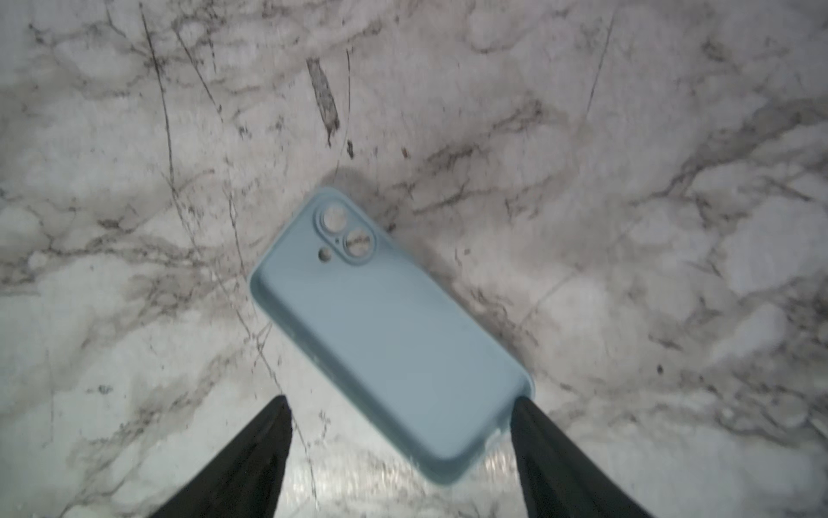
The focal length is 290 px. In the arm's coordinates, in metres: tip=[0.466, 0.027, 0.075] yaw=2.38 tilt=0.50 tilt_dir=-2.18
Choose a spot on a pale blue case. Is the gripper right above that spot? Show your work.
Pale blue case: pixel (389, 331)
Spot straight below the gripper: (408, 353)
Offset right in the picture ≈ -0.010 m
Offset up in the picture ≈ 0.011 m
Picture right, in the arm's axes = (cos(yaw), sin(yaw)) = (cos(2.38), sin(2.38)) = (-0.724, 0.690)
Picture up, in the arm's axes = (-sin(yaw), cos(yaw)) = (-0.690, -0.724)
Move = offset right · picture right + offset up · picture up = -0.010 · (-0.724, 0.690) + 0.011 · (-0.690, -0.724) = (0.000, -0.015) m
New position = tip + move = (0.466, 0.027) + (0.000, -0.015) = (0.466, 0.012) m
Length of the move = √(0.000² + (-0.015)²) = 0.015 m
Lined up (within 0.02 m)? 0.015 < 0.02, so yes
